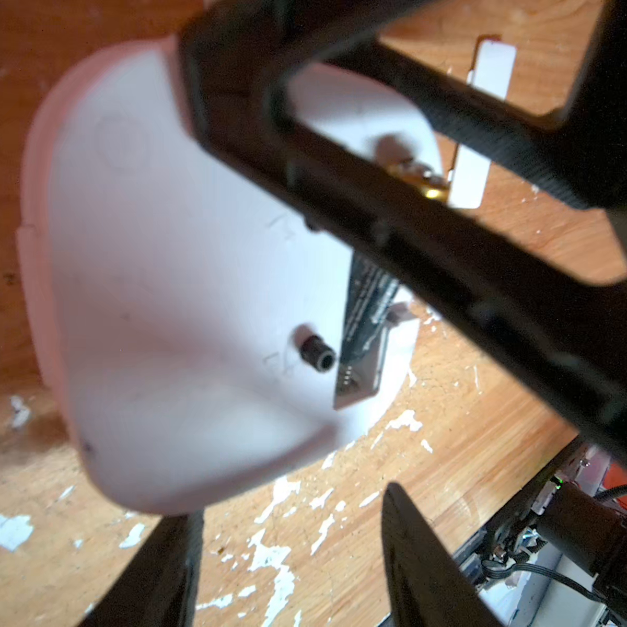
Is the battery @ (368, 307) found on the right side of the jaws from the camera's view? Yes.
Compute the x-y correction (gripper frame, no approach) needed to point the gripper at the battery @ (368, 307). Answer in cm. 1.7 cm right, 5.2 cm up.
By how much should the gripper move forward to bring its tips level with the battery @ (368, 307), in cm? 0.8 cm.
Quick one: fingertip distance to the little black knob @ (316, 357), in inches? 1.8 in.
